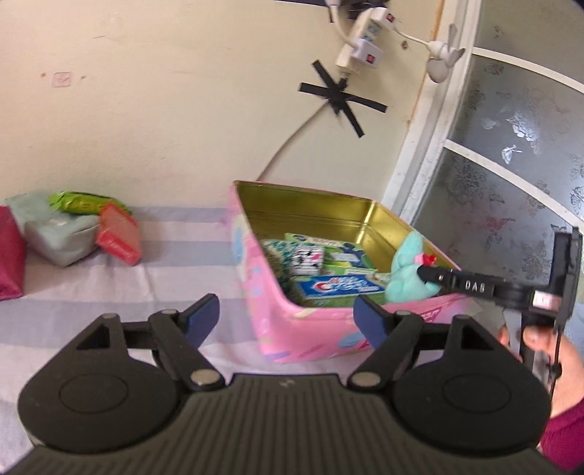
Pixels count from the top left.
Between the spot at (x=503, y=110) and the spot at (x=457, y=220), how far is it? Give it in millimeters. 293 millimeters
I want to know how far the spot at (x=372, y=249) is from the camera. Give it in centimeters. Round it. 50 centimeters
